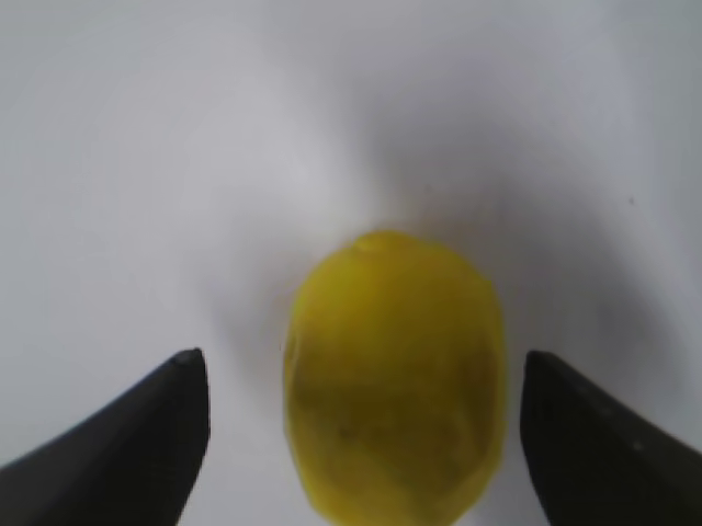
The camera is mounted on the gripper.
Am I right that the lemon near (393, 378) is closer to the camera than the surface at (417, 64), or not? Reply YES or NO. YES
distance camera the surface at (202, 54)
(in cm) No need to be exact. 16 cm.
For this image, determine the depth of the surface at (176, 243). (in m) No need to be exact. The camera is 0.17 m from the surface at (176, 243).
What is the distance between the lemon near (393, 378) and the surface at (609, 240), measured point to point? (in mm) That's roughly 76 mm.
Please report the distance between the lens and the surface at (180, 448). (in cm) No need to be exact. It's 10 cm away.
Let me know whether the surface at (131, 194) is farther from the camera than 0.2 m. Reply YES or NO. NO
